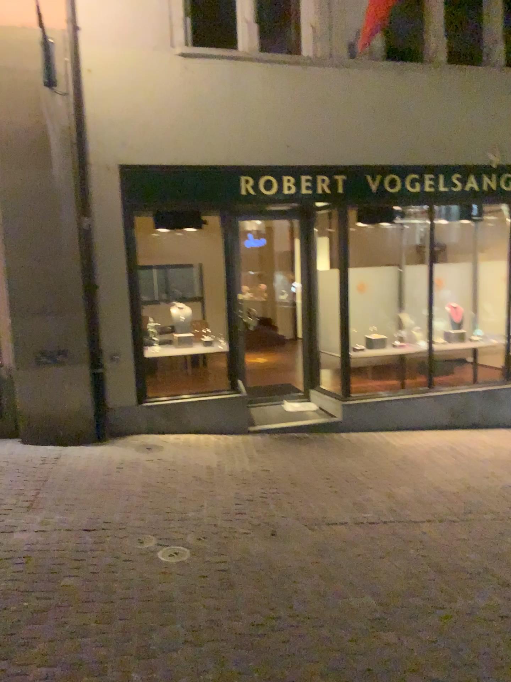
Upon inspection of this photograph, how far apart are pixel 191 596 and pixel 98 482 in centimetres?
183

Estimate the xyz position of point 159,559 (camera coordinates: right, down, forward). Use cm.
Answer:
(-56, 134, 335)

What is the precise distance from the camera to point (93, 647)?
8.19ft

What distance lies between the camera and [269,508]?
4207 millimetres

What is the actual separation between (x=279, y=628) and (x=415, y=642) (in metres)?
0.64

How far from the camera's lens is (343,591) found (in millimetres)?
3090

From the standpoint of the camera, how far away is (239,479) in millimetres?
4797

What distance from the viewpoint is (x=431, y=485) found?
4.82 meters

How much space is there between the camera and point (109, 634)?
260 centimetres

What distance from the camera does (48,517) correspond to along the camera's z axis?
386 centimetres

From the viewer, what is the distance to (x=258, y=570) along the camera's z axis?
3283 mm

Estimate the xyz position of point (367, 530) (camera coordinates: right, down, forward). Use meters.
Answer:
(0.78, 1.35, 3.90)

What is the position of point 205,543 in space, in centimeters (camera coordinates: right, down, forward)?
(-31, 133, 360)

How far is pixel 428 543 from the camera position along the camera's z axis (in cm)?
373
